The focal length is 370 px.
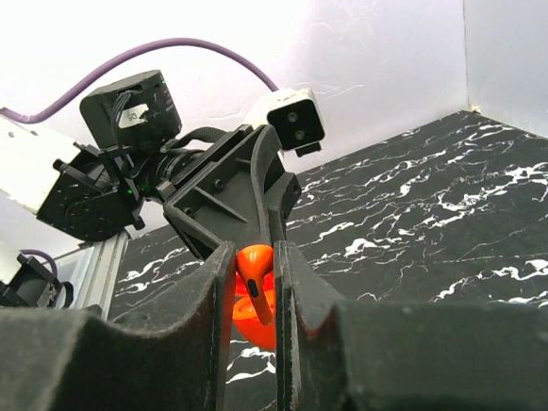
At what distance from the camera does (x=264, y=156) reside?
269mm

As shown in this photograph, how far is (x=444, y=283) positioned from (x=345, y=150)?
38.2 cm

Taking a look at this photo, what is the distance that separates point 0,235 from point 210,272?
2.489ft

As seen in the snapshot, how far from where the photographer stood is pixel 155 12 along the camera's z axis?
0.57 meters

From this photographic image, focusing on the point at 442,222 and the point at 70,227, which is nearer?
the point at 70,227

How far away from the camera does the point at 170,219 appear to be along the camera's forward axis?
248 millimetres

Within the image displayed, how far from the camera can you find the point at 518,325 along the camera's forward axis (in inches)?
1.31

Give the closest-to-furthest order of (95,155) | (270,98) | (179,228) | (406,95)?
(179,228) < (270,98) < (95,155) < (406,95)

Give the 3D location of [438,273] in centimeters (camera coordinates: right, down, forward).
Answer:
(18.4, 7.7, 41.2)

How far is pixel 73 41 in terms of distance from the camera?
22.19 inches

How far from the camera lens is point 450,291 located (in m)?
0.39

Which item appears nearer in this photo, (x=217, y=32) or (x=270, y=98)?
(x=270, y=98)

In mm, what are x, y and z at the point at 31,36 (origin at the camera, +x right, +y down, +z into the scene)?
(-362, -252, 549)

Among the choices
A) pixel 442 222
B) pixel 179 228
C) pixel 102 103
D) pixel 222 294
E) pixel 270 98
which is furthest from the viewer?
pixel 442 222

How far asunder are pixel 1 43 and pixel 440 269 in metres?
0.68

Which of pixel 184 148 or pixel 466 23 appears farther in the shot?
pixel 466 23

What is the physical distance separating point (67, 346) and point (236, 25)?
0.65 metres

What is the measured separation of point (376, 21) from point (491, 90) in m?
0.25

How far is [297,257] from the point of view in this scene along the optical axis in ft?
0.39

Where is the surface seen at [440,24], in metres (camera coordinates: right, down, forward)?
(0.303, -0.331, 0.669)

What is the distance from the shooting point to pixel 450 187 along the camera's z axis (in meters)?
0.54

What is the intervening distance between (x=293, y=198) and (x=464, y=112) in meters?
0.57

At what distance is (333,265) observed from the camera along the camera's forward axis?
475 millimetres
